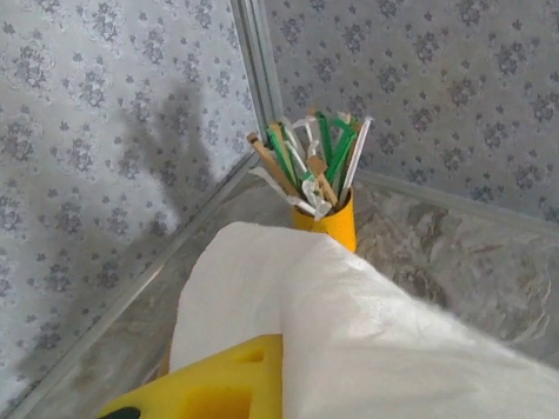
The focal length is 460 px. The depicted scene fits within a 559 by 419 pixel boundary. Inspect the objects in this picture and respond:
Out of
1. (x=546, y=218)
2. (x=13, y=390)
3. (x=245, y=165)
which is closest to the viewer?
(x=13, y=390)

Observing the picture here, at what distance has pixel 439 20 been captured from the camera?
628mm

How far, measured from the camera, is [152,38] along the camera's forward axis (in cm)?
64.4

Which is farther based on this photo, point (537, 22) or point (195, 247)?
point (195, 247)

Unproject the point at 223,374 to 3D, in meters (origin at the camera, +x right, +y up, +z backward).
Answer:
(-0.009, -0.026, -0.074)

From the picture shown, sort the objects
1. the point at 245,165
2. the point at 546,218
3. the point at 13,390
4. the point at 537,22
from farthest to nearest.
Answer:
the point at 245,165 → the point at 546,218 → the point at 13,390 → the point at 537,22

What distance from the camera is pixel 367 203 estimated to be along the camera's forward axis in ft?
2.554

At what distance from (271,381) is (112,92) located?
2.030 ft

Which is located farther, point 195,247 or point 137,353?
point 195,247

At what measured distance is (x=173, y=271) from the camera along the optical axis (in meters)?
0.743

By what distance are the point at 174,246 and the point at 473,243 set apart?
0.475 meters

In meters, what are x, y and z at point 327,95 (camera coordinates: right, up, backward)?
(0.087, 0.206, -0.830)

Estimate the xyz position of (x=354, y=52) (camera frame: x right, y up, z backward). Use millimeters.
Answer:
(122, 254, -737)

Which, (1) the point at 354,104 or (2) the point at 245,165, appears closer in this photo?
(1) the point at 354,104

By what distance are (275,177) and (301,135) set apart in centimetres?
8.4

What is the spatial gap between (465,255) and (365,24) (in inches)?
14.88

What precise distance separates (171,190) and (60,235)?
8.05 inches

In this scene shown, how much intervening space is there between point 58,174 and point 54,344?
25.2 cm

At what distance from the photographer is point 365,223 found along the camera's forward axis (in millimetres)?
750

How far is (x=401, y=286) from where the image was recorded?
2.159 ft

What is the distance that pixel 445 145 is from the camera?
0.766 m

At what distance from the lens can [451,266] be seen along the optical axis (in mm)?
667

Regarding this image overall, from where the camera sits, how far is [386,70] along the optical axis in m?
0.727
